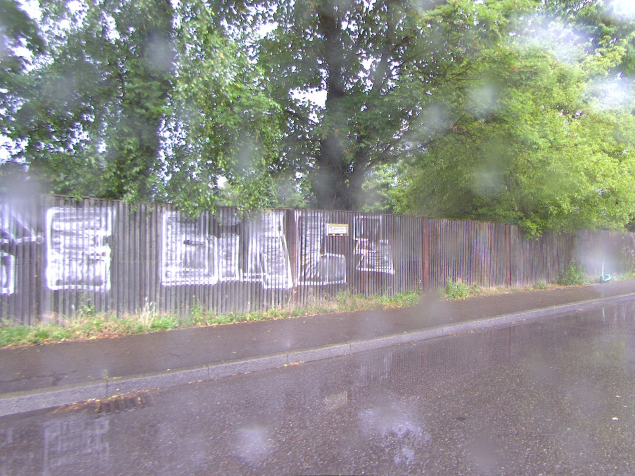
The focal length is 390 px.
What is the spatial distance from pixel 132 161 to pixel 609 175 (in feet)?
40.0

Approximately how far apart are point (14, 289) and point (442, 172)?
1042 cm

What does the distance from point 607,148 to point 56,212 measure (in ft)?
48.4

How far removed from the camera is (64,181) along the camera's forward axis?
605cm

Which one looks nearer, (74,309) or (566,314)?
(74,309)

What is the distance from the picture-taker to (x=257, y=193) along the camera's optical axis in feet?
23.1

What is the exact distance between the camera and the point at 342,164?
31.6 ft

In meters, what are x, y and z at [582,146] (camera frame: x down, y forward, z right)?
(-2.40, 10.38, 7.23)

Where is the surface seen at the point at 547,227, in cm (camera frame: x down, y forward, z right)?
(-34, 1383, 832)

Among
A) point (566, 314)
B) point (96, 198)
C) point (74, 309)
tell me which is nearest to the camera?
point (74, 309)

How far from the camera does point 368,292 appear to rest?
8958mm

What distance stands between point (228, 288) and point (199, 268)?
67 cm

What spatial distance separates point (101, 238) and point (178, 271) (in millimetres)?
1281

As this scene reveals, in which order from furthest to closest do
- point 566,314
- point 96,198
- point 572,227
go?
point 572,227
point 566,314
point 96,198

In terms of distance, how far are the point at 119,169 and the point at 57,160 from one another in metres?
0.94

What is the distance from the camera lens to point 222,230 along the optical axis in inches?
286

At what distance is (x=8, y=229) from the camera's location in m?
5.80

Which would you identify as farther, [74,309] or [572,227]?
[572,227]

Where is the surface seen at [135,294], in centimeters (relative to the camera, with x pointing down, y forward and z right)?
(90, 659, -300)

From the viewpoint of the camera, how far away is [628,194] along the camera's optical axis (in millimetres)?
10826

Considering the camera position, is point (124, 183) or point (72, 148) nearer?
point (72, 148)

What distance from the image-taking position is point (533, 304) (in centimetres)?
874

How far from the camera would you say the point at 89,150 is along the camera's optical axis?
6.19m
